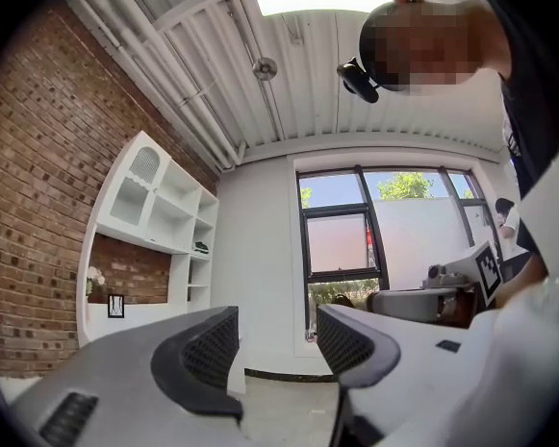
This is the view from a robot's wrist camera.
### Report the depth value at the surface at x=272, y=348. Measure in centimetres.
Roughly 113.7 cm from the viewpoint.

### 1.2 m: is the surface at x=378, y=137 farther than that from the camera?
Yes

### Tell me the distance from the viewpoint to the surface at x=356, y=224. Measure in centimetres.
About 180.0 cm from the camera.

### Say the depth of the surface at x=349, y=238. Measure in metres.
The depth is 1.754 m.

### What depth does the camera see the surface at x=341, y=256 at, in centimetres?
It's about 169.8 cm away.

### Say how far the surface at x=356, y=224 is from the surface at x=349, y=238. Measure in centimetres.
It comes to 22.7 cm.

